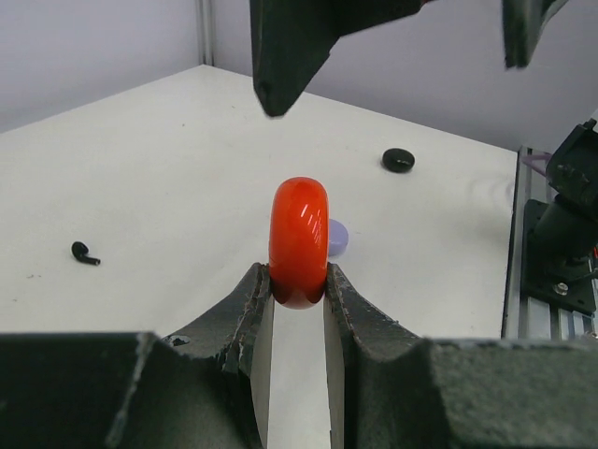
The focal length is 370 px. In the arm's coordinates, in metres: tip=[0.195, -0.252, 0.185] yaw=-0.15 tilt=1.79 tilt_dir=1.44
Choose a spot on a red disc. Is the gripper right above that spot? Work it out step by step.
Red disc: pixel (300, 208)
Where the gripper would land: (299, 272)
Offset right in the image ≈ -0.003 m
Offset up in the image ≈ -0.006 m (as if seen from straight overhead; perspective puts the point's pixel above the landing spot)
Image right, in the arm's axes = (cos(yaw), sin(yaw)) = (cos(-0.15), sin(-0.15)) = (0.989, -0.149)
Image up, in the arm's axes = (-sin(yaw), cos(yaw)) = (0.149, 0.989)
Move = offset right × image right + offset up × image up = -0.003 × (0.989, -0.149) + (-0.006) × (0.149, 0.989) = (-0.004, -0.005) m
Target = tip + move = (0.195, -0.252) + (-0.004, -0.005) = (0.191, -0.257) m
Distance to move = √((-0.004)² + (-0.005)²) = 0.006 m
Lined up (within 0.02 m)? 0.006 < 0.02, so yes
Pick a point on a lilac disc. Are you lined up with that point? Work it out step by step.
Lilac disc: pixel (337, 231)
Where the gripper would land: (299, 272)
Offset right in the image ≈ 0.051 m
Offset up in the image ≈ 0.210 m
Image right, in the arm's axes = (cos(yaw), sin(yaw)) = (cos(-0.15), sin(-0.15)) = (0.989, -0.149)
Image up, in the arm's axes = (-sin(yaw), cos(yaw)) = (0.149, 0.989)
Move = offset right × image right + offset up × image up = 0.051 × (0.989, -0.149) + 0.210 × (0.149, 0.989) = (0.082, 0.200) m
Target = tip + move = (0.195, -0.252) + (0.082, 0.200) = (0.277, -0.052) m
Distance to move = √(0.082² + 0.200²) = 0.216 m
Lined up (within 0.02 m)? 0.216 ≥ 0.02, so no
